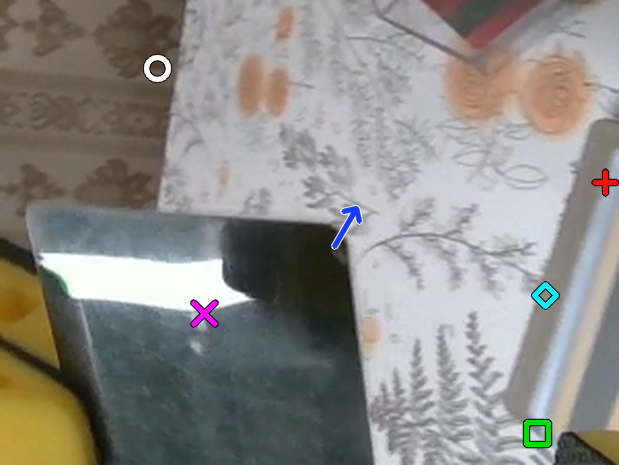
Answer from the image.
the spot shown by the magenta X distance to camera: 10.7 centimetres
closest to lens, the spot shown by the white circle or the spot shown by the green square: the spot shown by the green square
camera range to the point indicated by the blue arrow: 38.6 centimetres
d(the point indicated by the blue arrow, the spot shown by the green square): 14.6 centimetres
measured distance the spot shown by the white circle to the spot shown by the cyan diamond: 49.0 centimetres
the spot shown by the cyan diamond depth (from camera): 26.9 centimetres
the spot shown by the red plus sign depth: 24.7 centimetres
